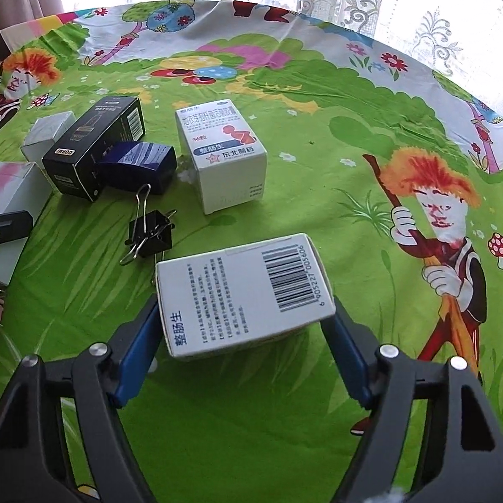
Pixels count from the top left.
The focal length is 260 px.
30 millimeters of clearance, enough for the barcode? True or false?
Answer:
true
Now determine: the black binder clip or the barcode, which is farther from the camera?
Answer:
black binder clip
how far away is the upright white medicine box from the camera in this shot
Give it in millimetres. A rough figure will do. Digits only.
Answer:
134
